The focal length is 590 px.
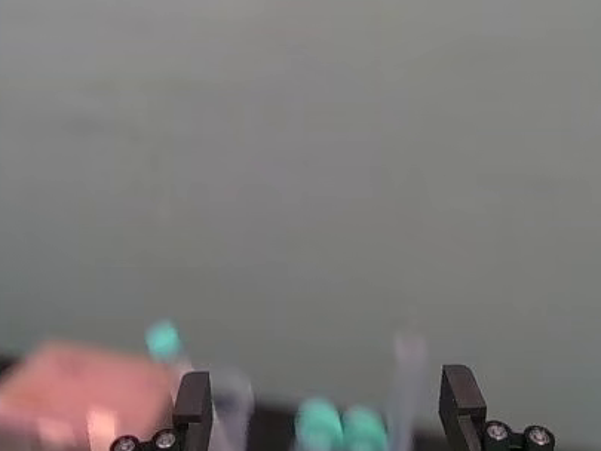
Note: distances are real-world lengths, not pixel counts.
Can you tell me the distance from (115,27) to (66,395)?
1.122ft

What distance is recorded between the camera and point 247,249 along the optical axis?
60.9 cm

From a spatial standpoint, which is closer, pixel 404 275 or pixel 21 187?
pixel 404 275

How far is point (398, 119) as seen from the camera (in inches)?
20.69

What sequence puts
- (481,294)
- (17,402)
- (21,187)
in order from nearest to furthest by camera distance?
(17,402) < (481,294) < (21,187)

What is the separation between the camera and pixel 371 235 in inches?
22.56

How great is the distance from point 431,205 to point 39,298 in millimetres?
466

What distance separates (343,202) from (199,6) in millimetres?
228

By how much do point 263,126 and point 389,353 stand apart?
0.268 m

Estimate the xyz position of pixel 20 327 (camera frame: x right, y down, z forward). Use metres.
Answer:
(-0.341, 0.123, 0.712)

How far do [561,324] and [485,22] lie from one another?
0.291 meters

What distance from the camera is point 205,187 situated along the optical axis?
0.593m

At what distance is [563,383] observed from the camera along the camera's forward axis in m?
0.585

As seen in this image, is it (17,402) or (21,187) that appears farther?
(21,187)

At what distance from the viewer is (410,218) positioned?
558mm

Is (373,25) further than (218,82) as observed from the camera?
No

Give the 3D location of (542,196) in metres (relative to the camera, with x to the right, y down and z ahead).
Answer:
(0.216, -0.026, 0.523)

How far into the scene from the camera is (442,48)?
0.494m

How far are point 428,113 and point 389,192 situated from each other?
3.25 inches

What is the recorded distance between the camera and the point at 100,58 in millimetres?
565

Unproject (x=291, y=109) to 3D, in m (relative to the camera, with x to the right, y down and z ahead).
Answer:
(-0.008, -0.110, 0.543)

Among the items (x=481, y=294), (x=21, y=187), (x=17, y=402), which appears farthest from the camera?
(x=21, y=187)

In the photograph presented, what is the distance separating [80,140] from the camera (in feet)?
1.979
